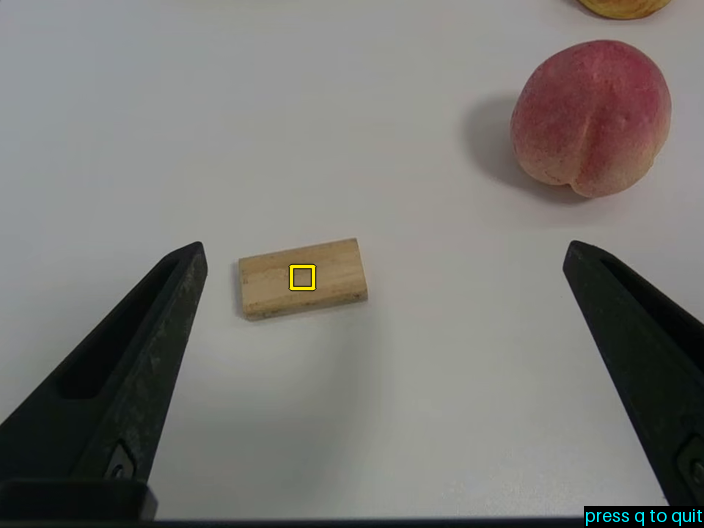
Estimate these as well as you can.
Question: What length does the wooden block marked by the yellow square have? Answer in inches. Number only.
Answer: 2.5

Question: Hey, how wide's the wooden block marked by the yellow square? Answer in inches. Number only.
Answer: 1.2

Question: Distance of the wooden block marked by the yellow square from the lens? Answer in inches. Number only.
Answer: 9.2

